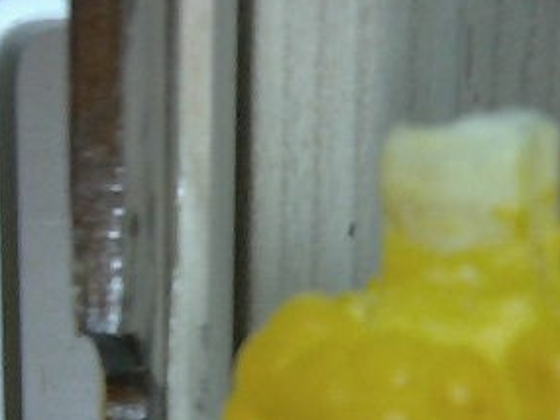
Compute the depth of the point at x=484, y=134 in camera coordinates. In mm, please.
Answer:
About 102 millimetres.
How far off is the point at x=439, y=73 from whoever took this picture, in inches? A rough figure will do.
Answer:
I'd say 9 inches.
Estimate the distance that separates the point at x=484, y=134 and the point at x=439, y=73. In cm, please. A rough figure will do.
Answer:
Approximately 12 centimetres.
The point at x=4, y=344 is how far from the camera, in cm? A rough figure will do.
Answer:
The camera is 21 centimetres from the point at x=4, y=344.
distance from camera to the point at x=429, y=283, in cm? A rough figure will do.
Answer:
It's roughly 10 centimetres from the lens.
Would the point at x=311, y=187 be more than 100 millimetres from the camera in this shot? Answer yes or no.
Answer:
Yes
